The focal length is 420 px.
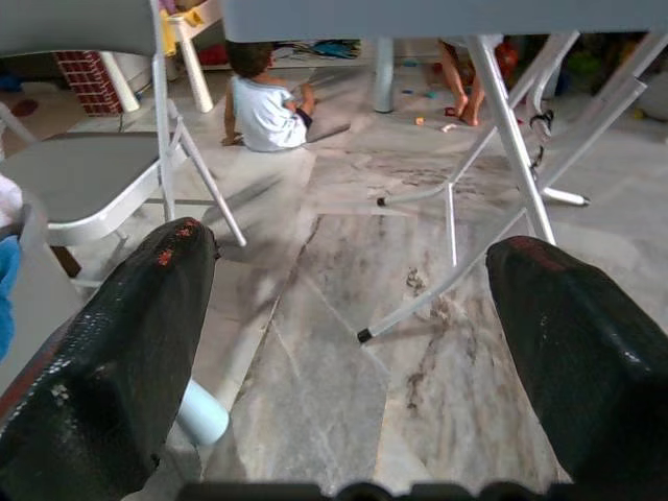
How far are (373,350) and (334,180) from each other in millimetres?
696

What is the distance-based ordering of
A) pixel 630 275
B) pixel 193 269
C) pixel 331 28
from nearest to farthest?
pixel 193 269, pixel 331 28, pixel 630 275

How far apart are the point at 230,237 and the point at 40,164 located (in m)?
0.535

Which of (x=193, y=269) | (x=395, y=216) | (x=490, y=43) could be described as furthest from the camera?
(x=395, y=216)

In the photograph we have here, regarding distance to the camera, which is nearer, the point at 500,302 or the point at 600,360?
the point at 600,360

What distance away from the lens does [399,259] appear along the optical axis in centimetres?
117.9

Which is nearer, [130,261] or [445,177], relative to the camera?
[130,261]

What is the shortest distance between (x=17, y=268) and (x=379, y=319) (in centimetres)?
79.1

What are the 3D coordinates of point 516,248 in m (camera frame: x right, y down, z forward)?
(0.040, 0.001, 0.092)

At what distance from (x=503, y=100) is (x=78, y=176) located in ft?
2.606

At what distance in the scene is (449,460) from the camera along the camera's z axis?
79.5 centimetres

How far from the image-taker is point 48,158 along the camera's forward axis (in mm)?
920

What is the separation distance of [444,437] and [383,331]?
10.69 inches

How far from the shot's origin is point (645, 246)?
1.128 metres

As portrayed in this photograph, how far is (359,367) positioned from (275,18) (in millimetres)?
745

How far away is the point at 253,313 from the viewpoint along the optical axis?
3.585 ft

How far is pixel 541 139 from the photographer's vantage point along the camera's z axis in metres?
0.823

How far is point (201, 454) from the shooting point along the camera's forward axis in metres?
0.841

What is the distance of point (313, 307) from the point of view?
108.8 cm

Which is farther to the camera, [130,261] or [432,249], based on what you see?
[432,249]

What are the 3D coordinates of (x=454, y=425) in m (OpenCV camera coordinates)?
(0.240, 0.356, 0.841)

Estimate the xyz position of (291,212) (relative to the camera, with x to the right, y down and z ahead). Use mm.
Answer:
(-138, -111, 1377)

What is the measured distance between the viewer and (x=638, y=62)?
605 mm
